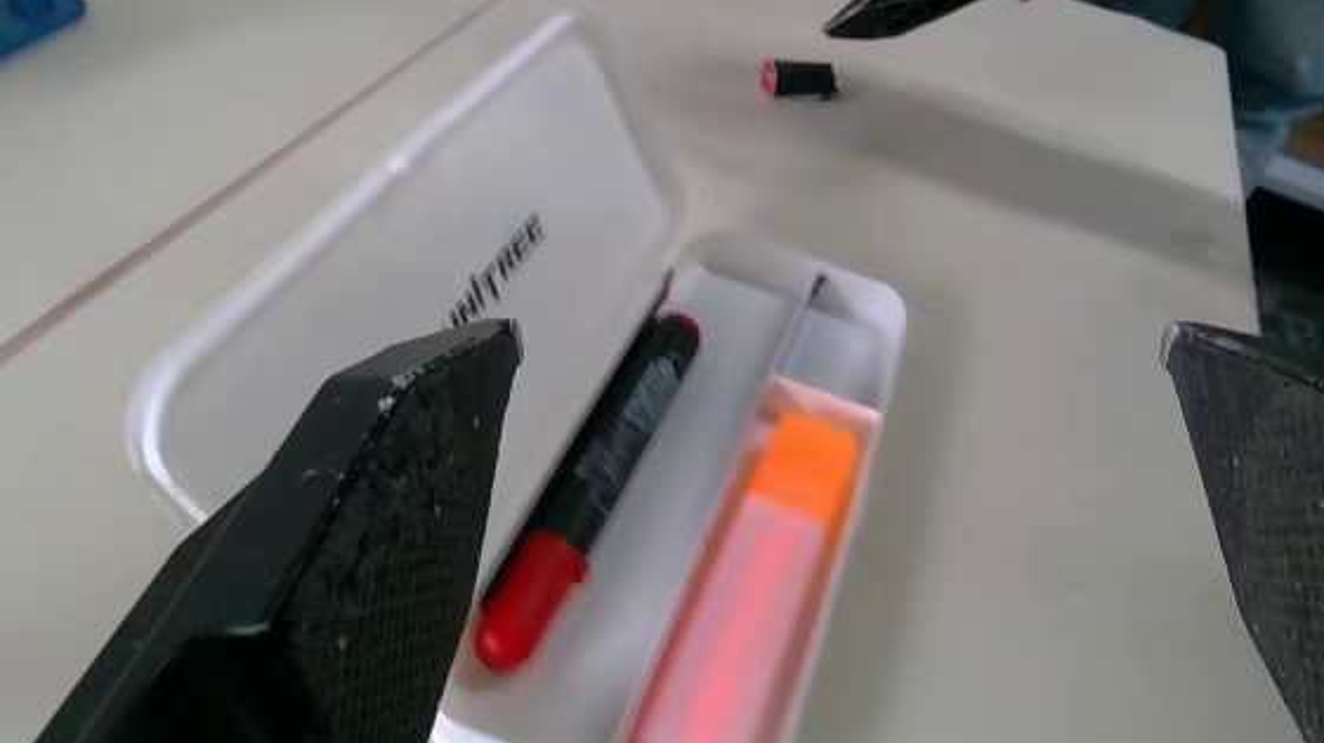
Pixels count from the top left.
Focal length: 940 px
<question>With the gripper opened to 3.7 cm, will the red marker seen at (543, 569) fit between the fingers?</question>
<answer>Yes</answer>
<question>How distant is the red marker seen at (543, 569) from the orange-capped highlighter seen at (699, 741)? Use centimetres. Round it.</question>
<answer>6 cm</answer>
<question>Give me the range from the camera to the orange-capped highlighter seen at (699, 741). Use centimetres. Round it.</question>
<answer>22 cm</answer>
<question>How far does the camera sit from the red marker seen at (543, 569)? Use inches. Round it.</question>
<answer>9 in</answer>
